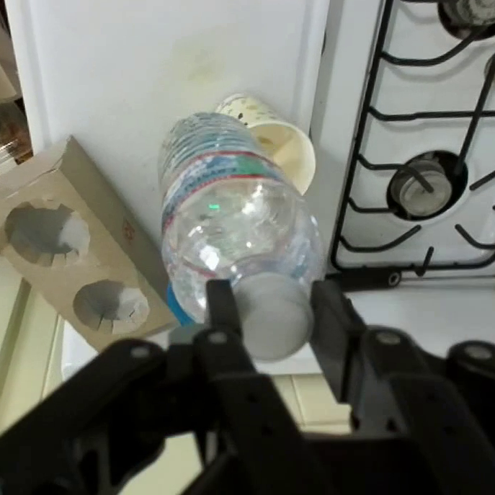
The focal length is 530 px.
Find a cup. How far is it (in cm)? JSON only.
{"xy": [286, 143], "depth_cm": 46.1}
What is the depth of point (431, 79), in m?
0.58
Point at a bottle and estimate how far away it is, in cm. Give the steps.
Pixel: (241, 235)
Edge pixels: (162, 239), (318, 233)
Size in the image = sqrt((318 - 162)**2 + (239 - 233)**2) = 156 px
Real size ~ 6.2 cm
Depth = focal length * real size / size in the image = 530 * 6.2 / 156 = 21.1 cm
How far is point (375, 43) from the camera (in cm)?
53.7
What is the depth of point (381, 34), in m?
0.53
